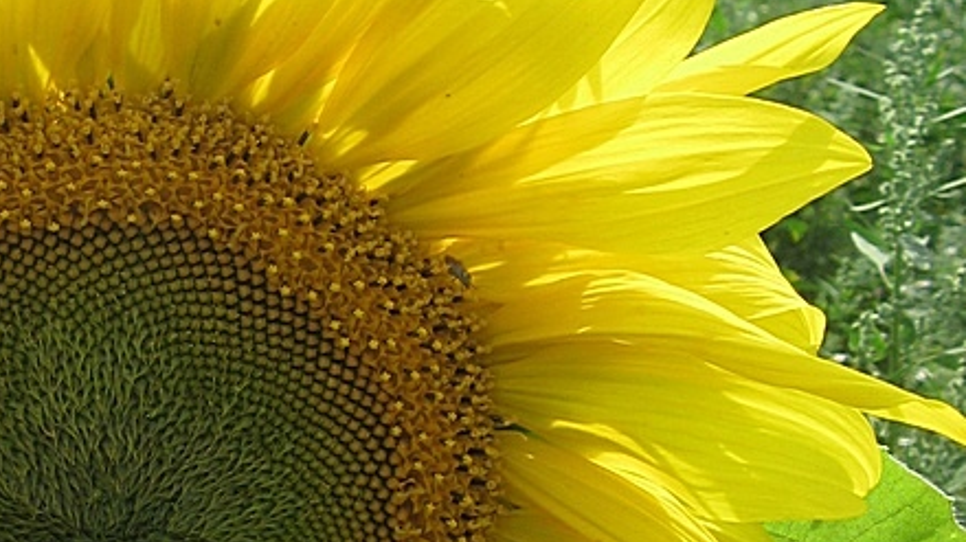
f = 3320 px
Is the yellow petal near (633, 174) in excess of 40 cm from the lens? (yes/no)
=> yes
How much distance separates the camera from the flower disc near (110, 461) (centimetres)?
=> 60.5 cm
How far from the camera would you say point (345, 202) is (centimetres)?
=> 60.8 cm
what depth is point (582, 407) at
I need it in centimetres.
=> 60.2 cm
What distance separates point (345, 132) from the camera (centimetres)?
=> 60.7 cm
how far the yellow petal near (633, 174) from the flower disc near (110, 461)
I need it in centimetres.
=> 10.7 cm
